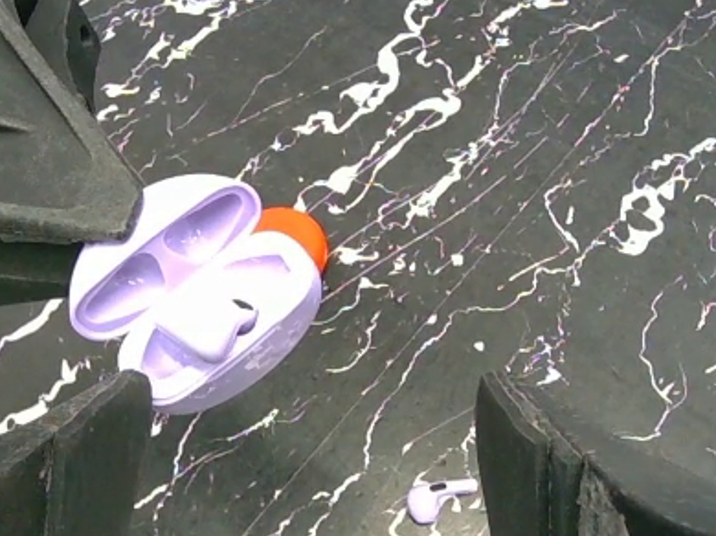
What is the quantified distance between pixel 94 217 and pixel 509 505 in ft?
0.321

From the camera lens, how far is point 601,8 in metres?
0.448

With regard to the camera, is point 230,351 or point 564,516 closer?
point 564,516

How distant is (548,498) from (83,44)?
202mm

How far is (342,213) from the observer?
0.393 metres

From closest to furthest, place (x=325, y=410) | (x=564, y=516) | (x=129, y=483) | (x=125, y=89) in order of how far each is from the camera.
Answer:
(x=564, y=516), (x=129, y=483), (x=325, y=410), (x=125, y=89)

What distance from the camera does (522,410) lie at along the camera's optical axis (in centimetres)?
11.5

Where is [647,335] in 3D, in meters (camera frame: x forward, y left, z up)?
(0.348, -0.140, -0.032)

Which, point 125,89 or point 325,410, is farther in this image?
point 125,89

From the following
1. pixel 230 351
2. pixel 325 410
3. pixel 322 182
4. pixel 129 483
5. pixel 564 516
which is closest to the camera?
pixel 564 516

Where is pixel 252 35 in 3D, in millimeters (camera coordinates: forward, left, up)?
(459, 66, 145)

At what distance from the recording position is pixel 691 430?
32.5 centimetres

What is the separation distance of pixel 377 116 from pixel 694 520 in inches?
14.69

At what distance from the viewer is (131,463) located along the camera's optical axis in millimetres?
132

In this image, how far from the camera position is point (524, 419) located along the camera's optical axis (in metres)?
0.112

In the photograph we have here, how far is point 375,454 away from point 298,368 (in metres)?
0.057

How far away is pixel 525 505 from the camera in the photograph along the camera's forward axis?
0.356 ft

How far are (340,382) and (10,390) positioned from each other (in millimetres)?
168

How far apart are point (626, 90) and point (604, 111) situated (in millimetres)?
20

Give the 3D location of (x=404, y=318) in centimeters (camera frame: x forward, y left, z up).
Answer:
(36.2, -2.3, -2.5)

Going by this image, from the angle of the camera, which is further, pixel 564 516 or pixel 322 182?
pixel 322 182

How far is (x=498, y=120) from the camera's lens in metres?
0.414

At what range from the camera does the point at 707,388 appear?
1.094 feet
